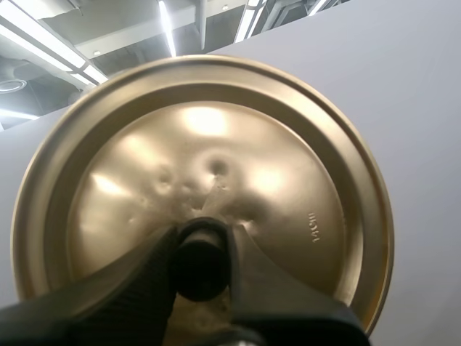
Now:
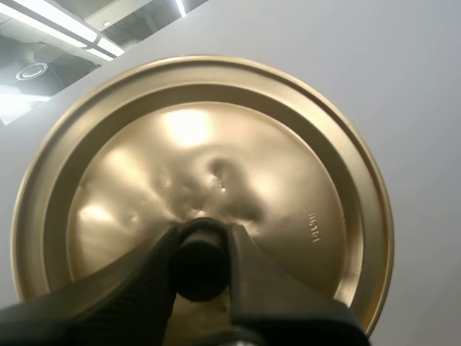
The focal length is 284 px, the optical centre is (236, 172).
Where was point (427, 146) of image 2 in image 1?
[396, 218]
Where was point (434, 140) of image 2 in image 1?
[402, 213]
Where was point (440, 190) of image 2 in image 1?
[406, 263]
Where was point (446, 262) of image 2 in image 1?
[410, 338]
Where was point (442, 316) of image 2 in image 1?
out of view
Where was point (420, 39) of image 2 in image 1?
[392, 118]
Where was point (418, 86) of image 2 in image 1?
[389, 159]
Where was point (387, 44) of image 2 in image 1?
[362, 117]
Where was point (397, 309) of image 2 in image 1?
out of view
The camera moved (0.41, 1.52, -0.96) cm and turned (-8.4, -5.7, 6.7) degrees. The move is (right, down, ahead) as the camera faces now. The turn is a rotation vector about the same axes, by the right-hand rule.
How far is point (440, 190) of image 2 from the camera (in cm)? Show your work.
Match in image 1: (406, 263)
Lens distortion: small
With the camera's turn undone = (406, 263) rotated by (8.4, 5.7, -6.7) degrees = (448, 201)
Disparity in y = 201 − 190 = 11 px
Pixels from centre = 201 − 172 = 29 px
Depth = (focal length × move down − pixels from centre × move ahead) ÷ disparity = (284 × 1.52 − 29 × (-0.96)) ÷ 11 = (431.68 − (-27.84)) ÷ 11 = 459.52 ÷ 11 = 41.8 cm
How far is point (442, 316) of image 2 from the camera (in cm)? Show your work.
Match in image 1: out of view, so can't triangulate
Estimated depth ≈ 46.8 cm
